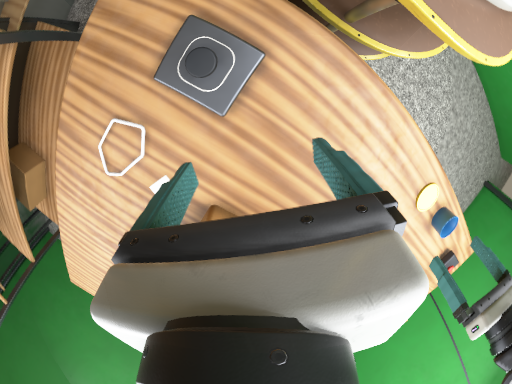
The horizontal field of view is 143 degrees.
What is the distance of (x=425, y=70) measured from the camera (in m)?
0.830

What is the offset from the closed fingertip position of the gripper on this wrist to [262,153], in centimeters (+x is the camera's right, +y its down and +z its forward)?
(1.6, -4.9, 22.0)

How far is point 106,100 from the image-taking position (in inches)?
12.98

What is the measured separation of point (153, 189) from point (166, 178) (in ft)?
0.164

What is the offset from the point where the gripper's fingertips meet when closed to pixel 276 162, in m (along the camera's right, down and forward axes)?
(0.045, -0.032, 0.230)

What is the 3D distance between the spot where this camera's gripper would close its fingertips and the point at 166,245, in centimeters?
12.6

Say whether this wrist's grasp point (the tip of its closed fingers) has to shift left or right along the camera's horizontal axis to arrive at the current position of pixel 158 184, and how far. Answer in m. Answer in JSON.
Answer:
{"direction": "left", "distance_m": 0.220}

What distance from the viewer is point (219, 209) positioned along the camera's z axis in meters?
0.454

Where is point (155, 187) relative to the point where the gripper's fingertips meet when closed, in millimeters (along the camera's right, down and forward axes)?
(-230, 17, 254)

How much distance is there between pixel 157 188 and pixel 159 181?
0.021 meters

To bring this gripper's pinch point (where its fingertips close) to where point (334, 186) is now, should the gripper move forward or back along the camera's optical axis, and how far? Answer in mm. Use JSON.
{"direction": "back", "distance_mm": 54}

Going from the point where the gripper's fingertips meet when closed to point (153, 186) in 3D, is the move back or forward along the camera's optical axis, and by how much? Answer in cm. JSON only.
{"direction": "forward", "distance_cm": 25.3}

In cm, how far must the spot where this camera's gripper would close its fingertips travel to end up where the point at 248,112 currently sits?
21.4

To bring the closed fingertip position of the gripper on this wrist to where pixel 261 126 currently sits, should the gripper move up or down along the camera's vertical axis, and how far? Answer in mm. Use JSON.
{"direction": "up", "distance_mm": 96}

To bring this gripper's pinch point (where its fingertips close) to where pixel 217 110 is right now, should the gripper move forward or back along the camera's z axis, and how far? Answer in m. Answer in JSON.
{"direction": "forward", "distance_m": 0.155}

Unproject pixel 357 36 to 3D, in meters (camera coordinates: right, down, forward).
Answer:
(0.216, -0.331, 0.311)

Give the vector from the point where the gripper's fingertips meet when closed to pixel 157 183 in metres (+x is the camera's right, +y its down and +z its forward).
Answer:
(-0.222, 0.008, 0.249)

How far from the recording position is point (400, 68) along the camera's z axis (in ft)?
2.801

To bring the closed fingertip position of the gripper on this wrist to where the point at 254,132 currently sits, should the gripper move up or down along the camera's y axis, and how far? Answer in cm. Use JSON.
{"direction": "up", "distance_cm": 8.6}
